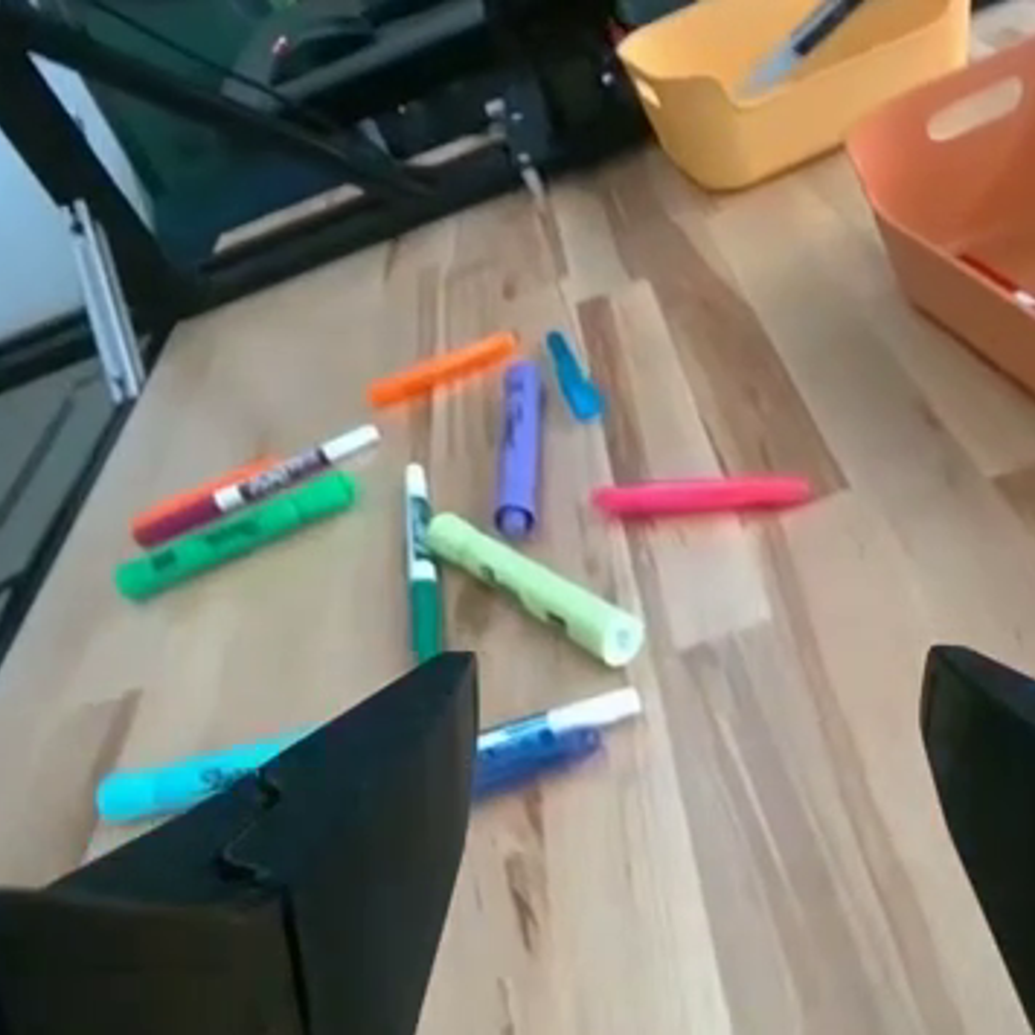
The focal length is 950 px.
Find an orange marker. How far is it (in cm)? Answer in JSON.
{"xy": [402, 388], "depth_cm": 52.5}
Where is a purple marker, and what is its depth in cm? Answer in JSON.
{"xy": [518, 481], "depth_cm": 40.7}
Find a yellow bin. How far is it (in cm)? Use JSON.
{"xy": [731, 135], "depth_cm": 55.4}
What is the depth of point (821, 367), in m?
0.42
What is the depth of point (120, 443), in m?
0.62
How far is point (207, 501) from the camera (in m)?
0.49
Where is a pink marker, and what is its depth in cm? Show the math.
Pixel: (742, 492)
Edge pixels: (594, 502), (809, 489)
Size in the image = √((809 − 594)² + (502 − 489)²) = 215 px
True size ≈ 8.7 cm
Distance = focal length × true size ÷ size in the image = 950 × 8.7 ÷ 215 = 38.4 cm
